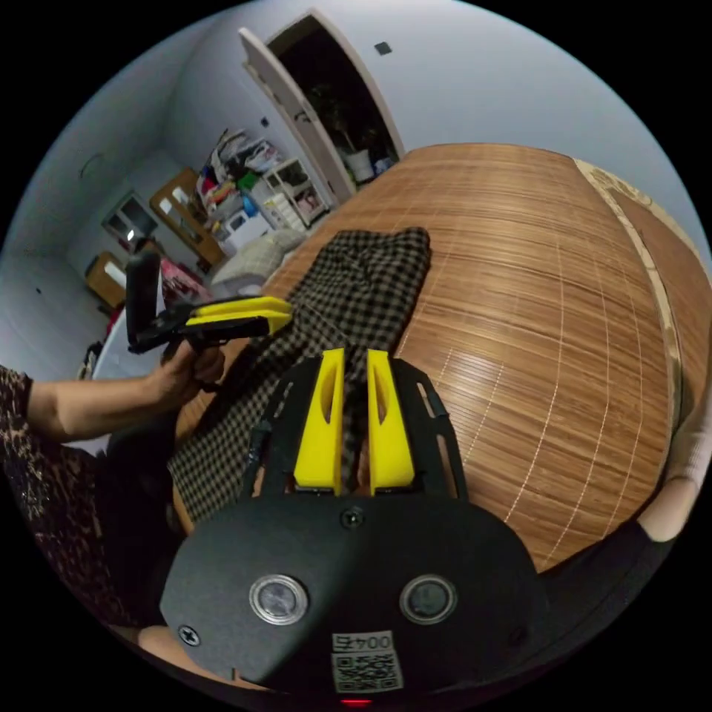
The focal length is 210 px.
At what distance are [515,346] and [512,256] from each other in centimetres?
19.2

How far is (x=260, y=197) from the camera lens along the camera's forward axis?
207.2 cm

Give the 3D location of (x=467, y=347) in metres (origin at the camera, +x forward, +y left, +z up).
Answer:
(0.255, -0.149, 0.019)

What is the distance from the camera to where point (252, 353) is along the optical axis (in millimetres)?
389

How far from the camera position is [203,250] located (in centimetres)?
354.0

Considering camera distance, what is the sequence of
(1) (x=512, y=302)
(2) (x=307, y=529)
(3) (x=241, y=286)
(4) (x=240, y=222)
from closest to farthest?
(2) (x=307, y=529)
(1) (x=512, y=302)
(3) (x=241, y=286)
(4) (x=240, y=222)

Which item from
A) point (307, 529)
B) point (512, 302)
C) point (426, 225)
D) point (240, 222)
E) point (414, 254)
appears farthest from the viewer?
point (240, 222)

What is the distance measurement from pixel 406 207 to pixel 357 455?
620 millimetres

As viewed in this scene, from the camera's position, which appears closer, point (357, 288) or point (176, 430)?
point (357, 288)

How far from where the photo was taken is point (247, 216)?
2154 mm

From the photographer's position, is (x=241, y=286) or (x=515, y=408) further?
(x=241, y=286)

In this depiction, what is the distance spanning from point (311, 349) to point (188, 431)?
414 mm

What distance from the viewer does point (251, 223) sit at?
223.1 centimetres

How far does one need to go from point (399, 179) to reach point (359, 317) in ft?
2.456

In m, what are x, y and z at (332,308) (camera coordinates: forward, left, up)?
(0.348, 0.042, 0.091)

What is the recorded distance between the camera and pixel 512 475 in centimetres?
16.6

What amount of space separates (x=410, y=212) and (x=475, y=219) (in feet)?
0.584

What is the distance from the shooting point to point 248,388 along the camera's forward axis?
1.166ft

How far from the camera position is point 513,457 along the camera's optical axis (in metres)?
0.174

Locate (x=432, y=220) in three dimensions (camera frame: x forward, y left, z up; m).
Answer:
(0.412, -0.182, 0.337)

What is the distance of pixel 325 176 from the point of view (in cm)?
204.4

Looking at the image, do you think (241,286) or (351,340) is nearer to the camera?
(351,340)

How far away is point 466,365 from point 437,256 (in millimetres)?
232
